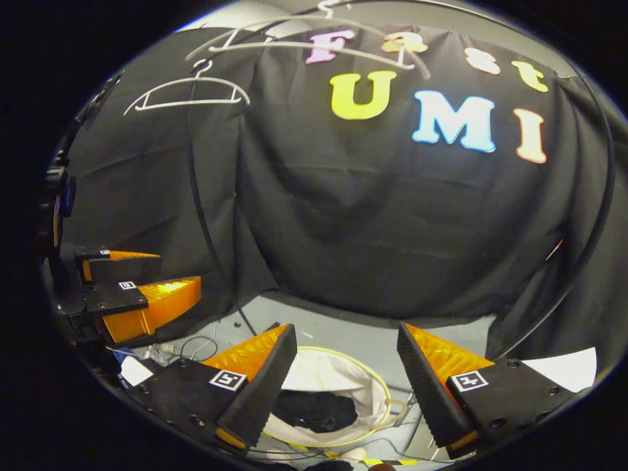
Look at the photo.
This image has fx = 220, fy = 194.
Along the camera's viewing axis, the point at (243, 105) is 36.0 inches out.
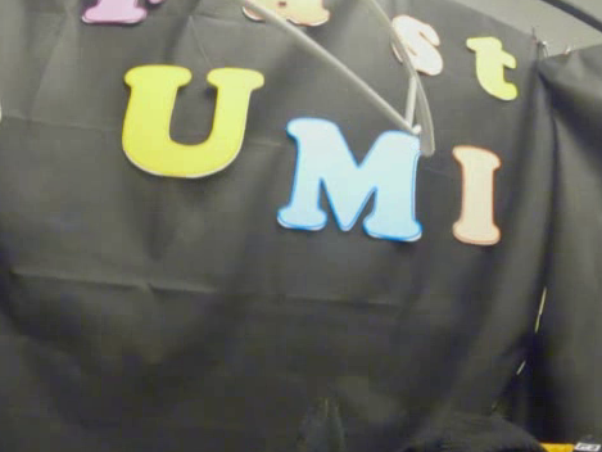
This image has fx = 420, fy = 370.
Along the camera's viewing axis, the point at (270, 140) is 35.2 inches out.
